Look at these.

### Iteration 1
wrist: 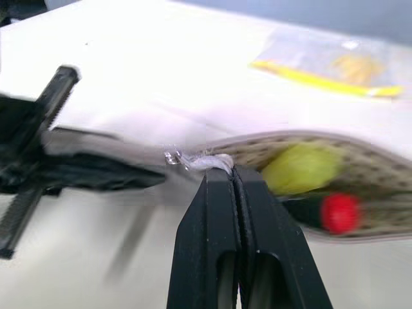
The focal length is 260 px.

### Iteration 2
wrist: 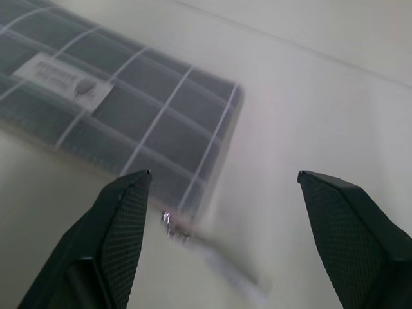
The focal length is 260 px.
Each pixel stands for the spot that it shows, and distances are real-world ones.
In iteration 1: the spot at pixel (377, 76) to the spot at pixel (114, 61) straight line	17in
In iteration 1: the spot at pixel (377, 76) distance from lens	16in
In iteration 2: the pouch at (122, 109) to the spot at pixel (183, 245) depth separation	1in
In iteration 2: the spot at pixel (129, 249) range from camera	3in
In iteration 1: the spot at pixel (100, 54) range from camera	18in
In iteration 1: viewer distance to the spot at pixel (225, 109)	14in
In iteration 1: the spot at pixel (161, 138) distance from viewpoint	12in
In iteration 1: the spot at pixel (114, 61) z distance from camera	17in
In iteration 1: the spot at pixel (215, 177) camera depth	3in
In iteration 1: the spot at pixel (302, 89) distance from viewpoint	15in
